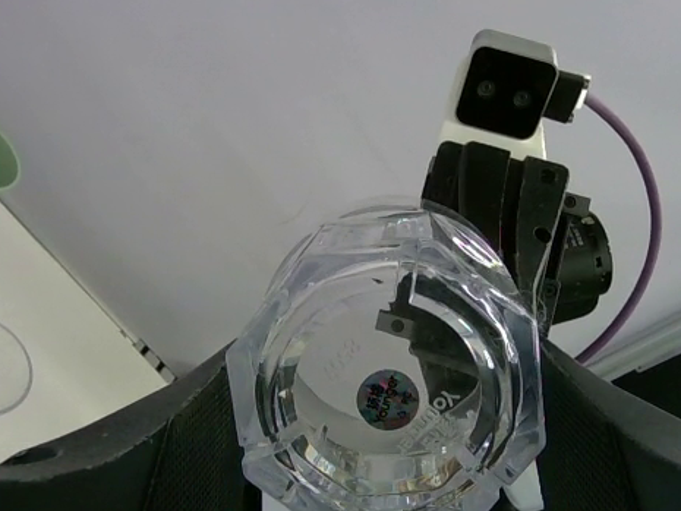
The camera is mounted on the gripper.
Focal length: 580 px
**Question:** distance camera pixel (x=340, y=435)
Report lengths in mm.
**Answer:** I'd say 125 millimeters.

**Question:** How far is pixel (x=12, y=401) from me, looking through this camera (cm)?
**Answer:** Roughly 45.5 centimeters from the viewpoint.

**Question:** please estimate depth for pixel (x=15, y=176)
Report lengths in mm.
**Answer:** Looks like 514 millimeters.

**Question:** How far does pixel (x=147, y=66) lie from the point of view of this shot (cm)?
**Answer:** Close to 67.7 centimeters.

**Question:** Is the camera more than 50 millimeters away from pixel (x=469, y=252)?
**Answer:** yes

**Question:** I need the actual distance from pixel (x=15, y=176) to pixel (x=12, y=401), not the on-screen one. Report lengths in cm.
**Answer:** approx 18.9 centimeters

